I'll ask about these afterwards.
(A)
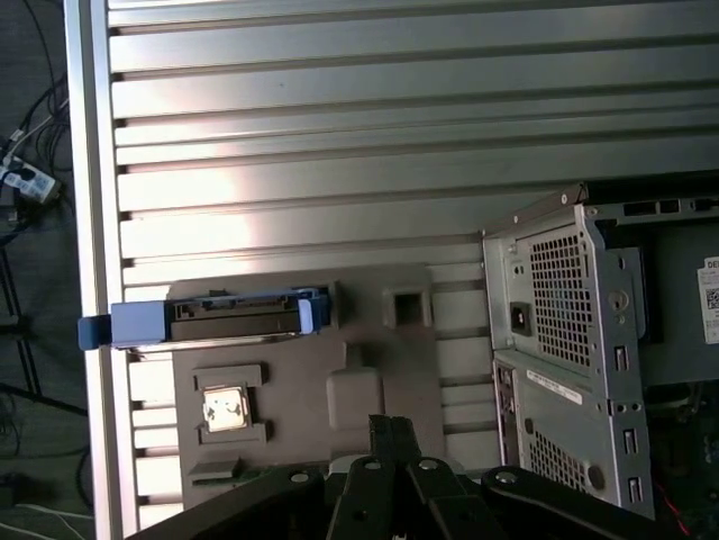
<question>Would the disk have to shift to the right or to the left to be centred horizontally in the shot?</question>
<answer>Right</answer>
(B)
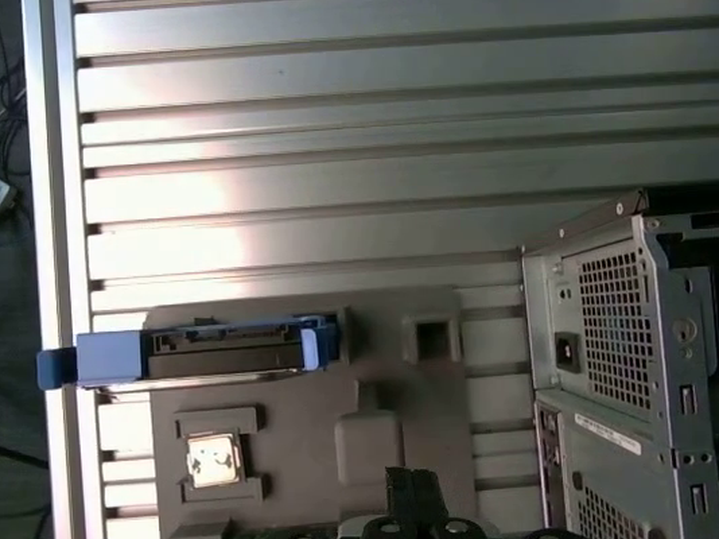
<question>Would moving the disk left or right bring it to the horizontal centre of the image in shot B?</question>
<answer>Right</answer>
